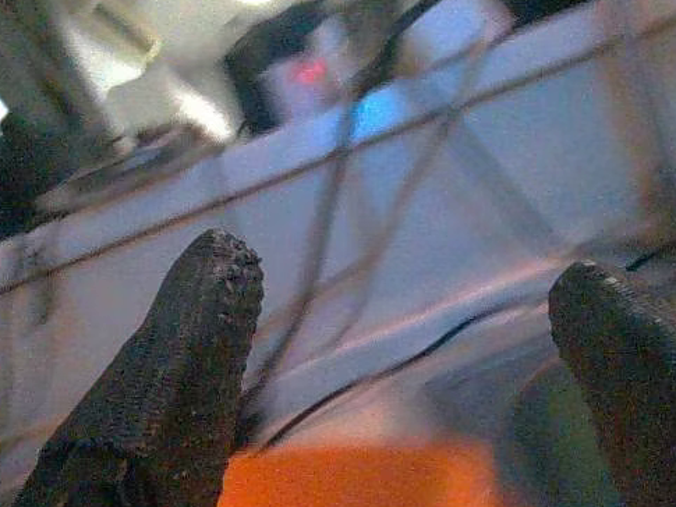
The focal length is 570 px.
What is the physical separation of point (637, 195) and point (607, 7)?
161mm

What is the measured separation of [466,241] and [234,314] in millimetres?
420

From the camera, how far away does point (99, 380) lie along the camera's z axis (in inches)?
2.75

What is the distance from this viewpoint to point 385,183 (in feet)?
1.557

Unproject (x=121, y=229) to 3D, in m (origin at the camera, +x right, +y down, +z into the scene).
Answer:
(-0.180, -0.019, 0.476)

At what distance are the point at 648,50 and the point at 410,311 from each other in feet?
1.012

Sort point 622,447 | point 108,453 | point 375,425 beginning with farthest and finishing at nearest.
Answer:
1. point 375,425
2. point 622,447
3. point 108,453

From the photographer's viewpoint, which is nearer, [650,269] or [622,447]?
[622,447]

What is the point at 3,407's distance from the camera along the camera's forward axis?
0.500 m

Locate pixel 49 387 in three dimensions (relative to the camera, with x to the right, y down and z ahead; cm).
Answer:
(-25.2, 11.8, 49.8)

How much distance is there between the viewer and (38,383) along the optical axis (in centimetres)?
49.7

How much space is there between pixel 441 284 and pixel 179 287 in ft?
1.417

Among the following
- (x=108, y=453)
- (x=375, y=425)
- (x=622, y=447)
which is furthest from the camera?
(x=375, y=425)

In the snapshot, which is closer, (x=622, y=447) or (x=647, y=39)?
(x=622, y=447)

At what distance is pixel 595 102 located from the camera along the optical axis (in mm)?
474

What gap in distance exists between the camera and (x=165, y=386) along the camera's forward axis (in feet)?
0.221

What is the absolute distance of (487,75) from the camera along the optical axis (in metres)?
0.462

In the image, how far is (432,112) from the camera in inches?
18.29

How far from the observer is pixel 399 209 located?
480 mm

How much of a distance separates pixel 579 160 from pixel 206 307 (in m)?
0.468

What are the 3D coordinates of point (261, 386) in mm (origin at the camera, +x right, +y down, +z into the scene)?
(-67, 116, 488)

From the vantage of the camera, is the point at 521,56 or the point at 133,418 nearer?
the point at 133,418

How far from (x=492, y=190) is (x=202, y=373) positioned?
17.25 inches
